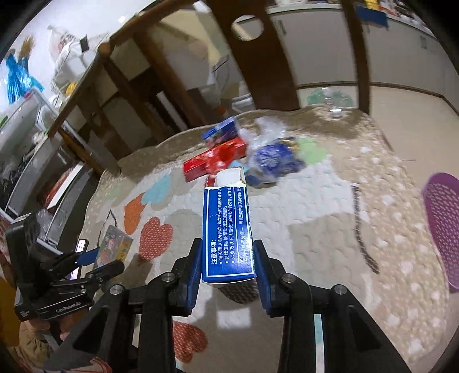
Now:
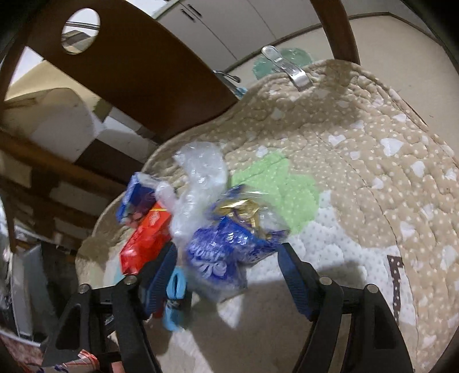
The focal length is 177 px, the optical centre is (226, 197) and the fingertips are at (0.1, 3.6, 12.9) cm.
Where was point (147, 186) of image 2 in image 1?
[235, 126]
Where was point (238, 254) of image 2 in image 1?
[285, 159]
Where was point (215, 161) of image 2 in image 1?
[280, 129]
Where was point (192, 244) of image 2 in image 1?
[262, 149]
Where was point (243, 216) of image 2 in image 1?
[290, 148]
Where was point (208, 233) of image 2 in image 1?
[273, 146]
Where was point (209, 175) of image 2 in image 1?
[275, 132]
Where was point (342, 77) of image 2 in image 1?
[356, 119]
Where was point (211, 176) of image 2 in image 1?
[277, 133]
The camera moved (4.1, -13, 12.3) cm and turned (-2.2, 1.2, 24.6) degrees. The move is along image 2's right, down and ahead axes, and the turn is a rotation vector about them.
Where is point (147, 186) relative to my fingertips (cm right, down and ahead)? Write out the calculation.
In image 1: (235, 126)
Lens distortion: too large to triangulate
Estimated depth ≈ 18.7 cm
Right of the camera ≈ -8.9 cm
Down from the camera ≈ -1.3 cm
From the fingertips = (right, down, depth) − fingertips = (-8.9, -1.3, 18.7) − (0.1, 3.6, 12.9) = (-9.0, -4.9, 5.8) cm
Is that point where the fingertips would close? no
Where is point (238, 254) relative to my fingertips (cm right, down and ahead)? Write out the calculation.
In image 1: (285, 159)
Lens distortion: too large to triangulate
Estimated depth ≈ 11.0 cm
Right of the camera ≈ 0.8 cm
Down from the camera ≈ 3.7 cm
From the fingertips = (right, down, depth) − fingertips = (0.8, 3.7, 11.0) − (0.1, 3.6, 12.9) = (0.7, 0.1, -1.9) cm
Is that point where the fingertips would close? yes
